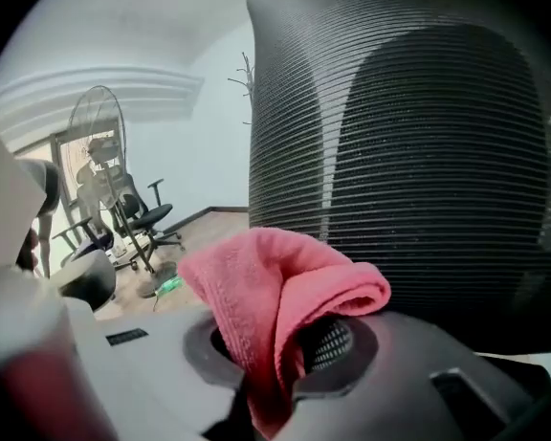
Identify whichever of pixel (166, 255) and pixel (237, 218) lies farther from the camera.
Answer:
pixel (237, 218)
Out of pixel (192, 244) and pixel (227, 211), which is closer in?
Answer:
pixel (192, 244)
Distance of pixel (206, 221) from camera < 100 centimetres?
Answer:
No.
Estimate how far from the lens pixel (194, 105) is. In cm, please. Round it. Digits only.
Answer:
166
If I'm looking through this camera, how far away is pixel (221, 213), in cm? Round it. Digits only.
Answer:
213
